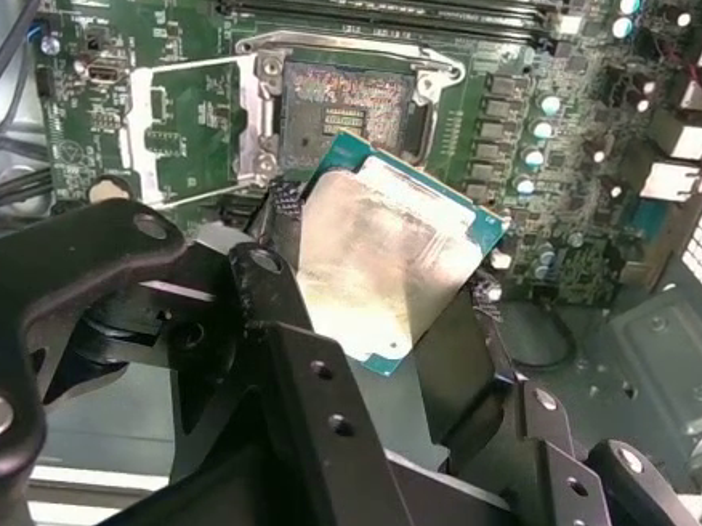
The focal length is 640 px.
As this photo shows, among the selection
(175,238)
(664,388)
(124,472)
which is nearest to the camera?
(175,238)

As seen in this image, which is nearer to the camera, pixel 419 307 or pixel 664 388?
pixel 419 307

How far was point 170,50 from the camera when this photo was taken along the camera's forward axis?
28.7cm

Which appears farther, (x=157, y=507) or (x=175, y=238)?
(x=175, y=238)

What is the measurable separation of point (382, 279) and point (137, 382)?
0.161 metres

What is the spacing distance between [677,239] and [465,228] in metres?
0.208

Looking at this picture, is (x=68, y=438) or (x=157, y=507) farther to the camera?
(x=68, y=438)

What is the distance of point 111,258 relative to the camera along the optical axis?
0.091 metres

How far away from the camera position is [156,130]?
0.306 meters

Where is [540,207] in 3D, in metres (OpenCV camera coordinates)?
(0.096, -0.028, 0.329)

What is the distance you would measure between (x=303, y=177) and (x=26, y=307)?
0.246 meters

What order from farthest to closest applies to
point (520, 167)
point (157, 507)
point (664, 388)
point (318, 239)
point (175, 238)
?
point (520, 167), point (664, 388), point (318, 239), point (175, 238), point (157, 507)

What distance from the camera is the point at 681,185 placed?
0.957ft

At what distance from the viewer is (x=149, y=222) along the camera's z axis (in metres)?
0.106

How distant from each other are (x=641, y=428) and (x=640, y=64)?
0.159 m

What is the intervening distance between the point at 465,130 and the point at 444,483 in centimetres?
24.4

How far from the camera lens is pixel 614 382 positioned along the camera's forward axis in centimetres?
29.3

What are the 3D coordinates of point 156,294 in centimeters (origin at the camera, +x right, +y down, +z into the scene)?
(-3.1, 0.5, 10.2)

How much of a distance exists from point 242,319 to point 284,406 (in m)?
0.027

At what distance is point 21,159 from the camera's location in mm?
330

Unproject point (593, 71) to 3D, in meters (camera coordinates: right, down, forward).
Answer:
(0.109, -0.085, 0.294)

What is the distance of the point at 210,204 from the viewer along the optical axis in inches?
12.83

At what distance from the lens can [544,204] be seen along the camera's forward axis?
32.8 centimetres
